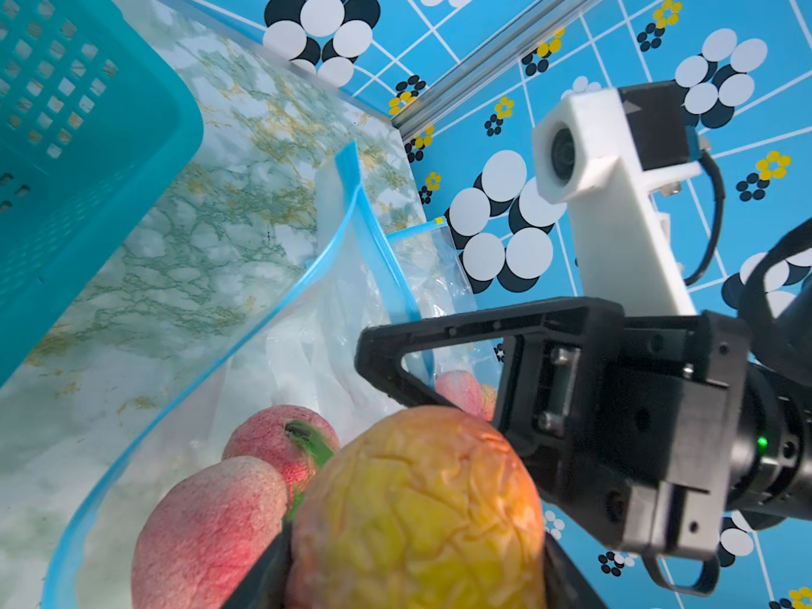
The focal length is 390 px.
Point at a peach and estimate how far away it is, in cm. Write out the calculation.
Position in the image: (417, 560)
Opposite edges: (292, 554), (543, 554)
Apparent span = 543 - 292 = 251 px
Actual span ~ 5.2 cm
Depth = focal length * actual span / apparent span = 390 * 5.2 / 251 = 8.1 cm
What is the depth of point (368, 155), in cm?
58.9
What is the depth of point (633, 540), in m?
0.11
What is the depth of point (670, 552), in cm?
10.6
